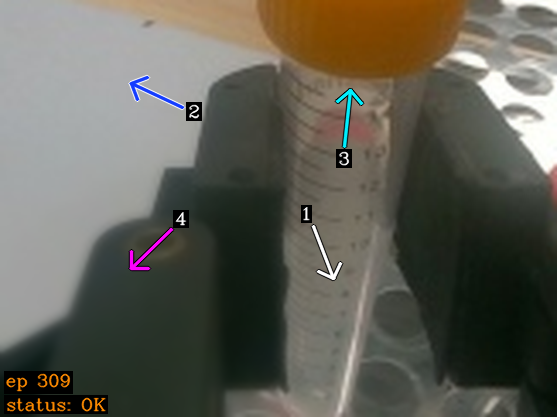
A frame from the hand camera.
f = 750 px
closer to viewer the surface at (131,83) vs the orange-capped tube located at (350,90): orange-capped tube located at (350,90)
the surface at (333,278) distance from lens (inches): 3.6
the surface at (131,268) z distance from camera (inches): 2.8
